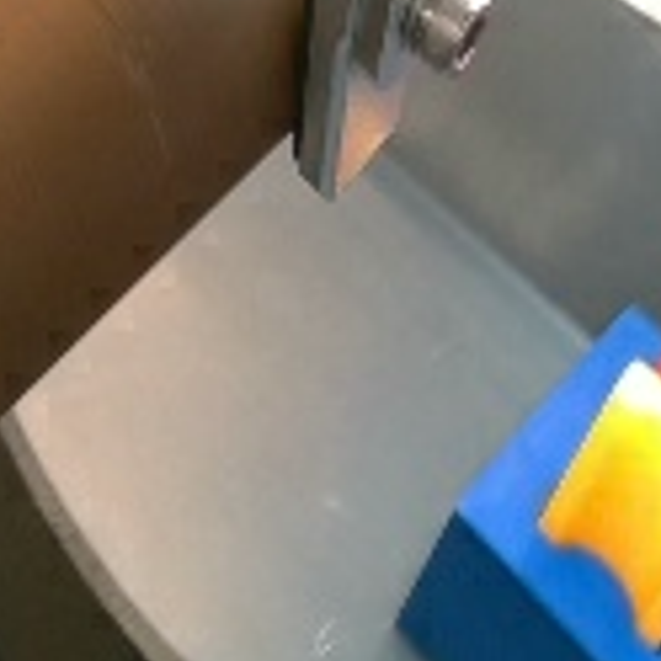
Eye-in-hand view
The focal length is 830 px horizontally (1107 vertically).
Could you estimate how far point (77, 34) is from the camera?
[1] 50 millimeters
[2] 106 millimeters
[2]
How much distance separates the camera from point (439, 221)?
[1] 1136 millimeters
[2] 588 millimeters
[2]
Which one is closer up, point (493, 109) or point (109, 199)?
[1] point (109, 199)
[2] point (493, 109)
[1]
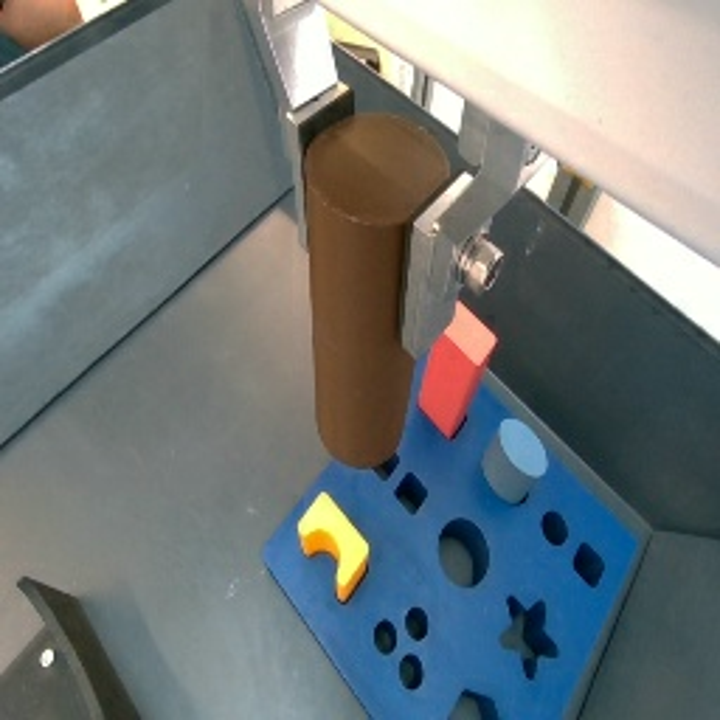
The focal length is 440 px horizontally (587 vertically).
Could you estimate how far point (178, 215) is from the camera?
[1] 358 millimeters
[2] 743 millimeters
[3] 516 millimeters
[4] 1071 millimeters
[3]
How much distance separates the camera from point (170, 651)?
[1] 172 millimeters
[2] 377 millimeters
[2]
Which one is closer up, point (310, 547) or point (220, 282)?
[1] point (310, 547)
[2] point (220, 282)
[1]
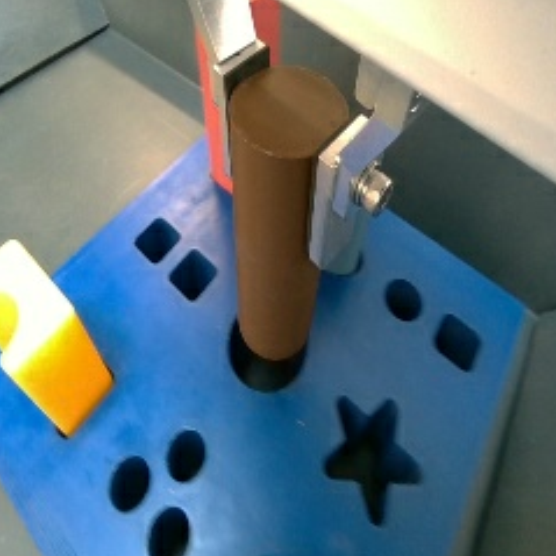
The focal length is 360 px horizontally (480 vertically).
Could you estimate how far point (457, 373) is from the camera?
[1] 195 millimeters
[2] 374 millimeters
[1]
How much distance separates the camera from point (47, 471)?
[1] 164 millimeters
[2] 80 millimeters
[1]
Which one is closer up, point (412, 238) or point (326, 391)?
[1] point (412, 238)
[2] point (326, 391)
[2]
